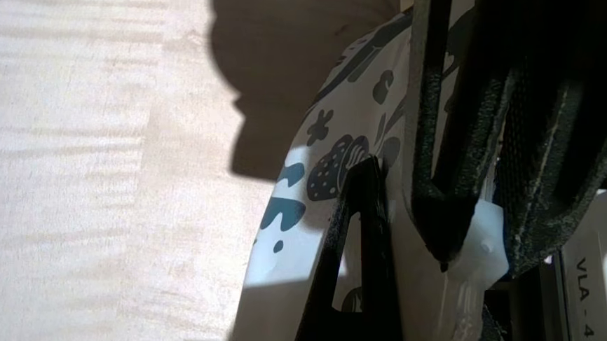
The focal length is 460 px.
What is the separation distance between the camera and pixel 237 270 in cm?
19.9

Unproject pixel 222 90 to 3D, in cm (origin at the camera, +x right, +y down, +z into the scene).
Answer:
(-3.9, -3.9, 23.0)

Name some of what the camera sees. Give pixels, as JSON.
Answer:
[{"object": "slider", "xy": [486, 246]}]

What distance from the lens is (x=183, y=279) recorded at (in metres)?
0.195

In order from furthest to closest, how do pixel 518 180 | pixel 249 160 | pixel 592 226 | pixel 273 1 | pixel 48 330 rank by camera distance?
pixel 592 226 > pixel 273 1 > pixel 249 160 > pixel 48 330 > pixel 518 180

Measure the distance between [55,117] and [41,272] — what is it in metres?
0.070

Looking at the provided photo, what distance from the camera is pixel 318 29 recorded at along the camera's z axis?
0.819ft

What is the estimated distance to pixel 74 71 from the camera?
227 millimetres

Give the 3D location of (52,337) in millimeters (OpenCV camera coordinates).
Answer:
(-98, 66, 183)

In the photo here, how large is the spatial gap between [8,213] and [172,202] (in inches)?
2.60

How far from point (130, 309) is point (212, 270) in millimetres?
35

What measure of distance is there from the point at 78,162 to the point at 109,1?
8.9 cm

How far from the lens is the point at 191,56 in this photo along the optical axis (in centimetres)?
23.6

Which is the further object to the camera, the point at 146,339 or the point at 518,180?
the point at 146,339

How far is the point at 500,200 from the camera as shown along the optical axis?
0.206ft

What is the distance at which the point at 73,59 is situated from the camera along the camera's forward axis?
229mm

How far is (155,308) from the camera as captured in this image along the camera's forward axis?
190 mm

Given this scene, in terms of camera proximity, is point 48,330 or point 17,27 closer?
point 48,330
